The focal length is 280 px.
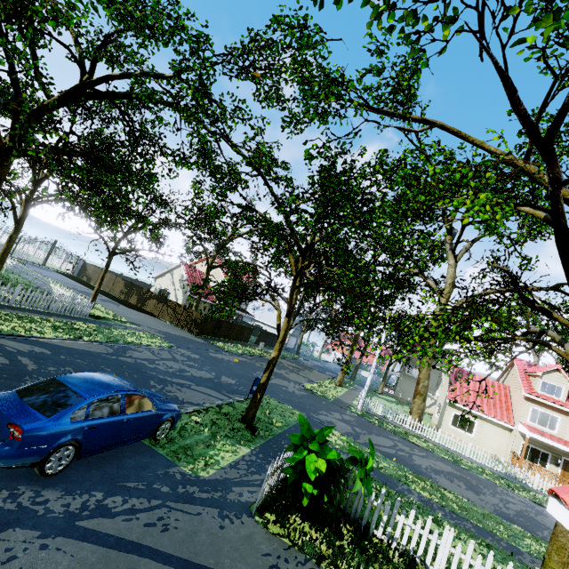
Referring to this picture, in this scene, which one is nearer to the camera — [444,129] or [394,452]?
[444,129]

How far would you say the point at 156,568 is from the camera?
4.33m

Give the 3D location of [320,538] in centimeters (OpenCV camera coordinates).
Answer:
(75, 530, 594)

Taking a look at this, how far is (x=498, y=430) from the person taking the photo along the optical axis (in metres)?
25.1

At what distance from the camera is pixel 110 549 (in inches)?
171

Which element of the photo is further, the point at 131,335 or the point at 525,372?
the point at 525,372

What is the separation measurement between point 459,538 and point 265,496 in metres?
6.88

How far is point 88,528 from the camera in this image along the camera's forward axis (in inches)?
179

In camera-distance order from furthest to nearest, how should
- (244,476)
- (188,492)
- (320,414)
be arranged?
(320,414) → (244,476) → (188,492)

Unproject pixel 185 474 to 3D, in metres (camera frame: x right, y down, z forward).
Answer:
(-2.36, 4.53, 6.79)

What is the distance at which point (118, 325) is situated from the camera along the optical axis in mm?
19328

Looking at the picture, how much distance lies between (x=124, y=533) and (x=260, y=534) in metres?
2.61

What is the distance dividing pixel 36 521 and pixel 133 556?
1.59 meters

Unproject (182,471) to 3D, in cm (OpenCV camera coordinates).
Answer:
(-245, 450, 685)

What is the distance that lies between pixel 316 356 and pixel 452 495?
5463 cm

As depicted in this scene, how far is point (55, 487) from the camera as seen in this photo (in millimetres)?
5082

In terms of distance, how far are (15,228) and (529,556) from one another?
28181 millimetres

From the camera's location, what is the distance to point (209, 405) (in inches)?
460

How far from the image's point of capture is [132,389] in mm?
6883

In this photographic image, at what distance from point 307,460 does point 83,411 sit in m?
5.58

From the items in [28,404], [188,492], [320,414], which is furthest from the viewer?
[320,414]

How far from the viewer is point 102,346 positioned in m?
14.0
